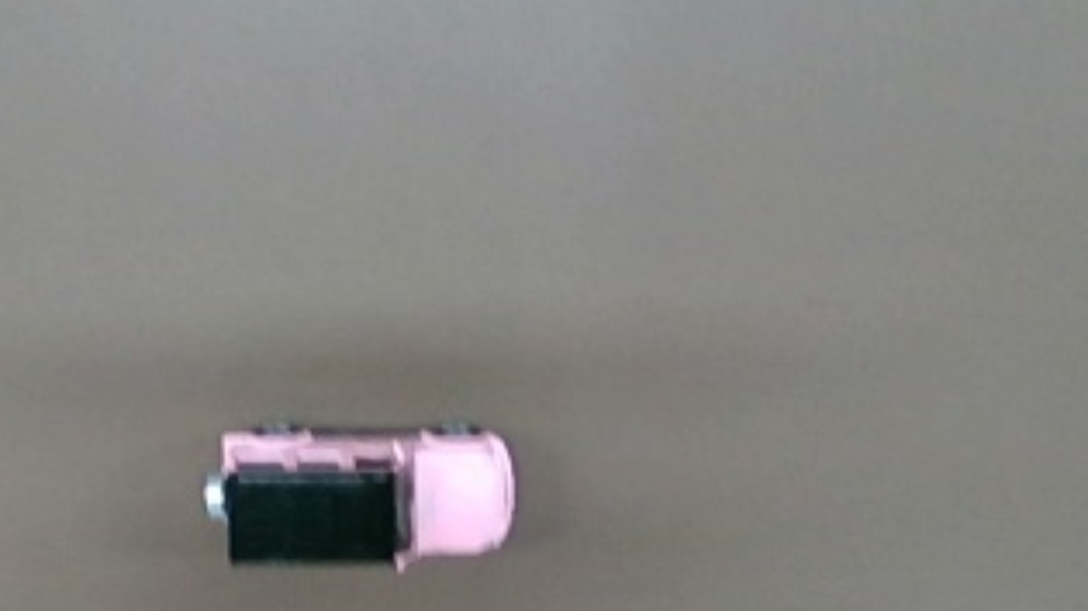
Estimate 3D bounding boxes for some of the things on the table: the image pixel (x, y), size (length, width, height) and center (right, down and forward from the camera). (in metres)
1. pink toy car: [281, 491], [0.128, 0.055, 0.048], [-0.077, 0.078, 0.574] m

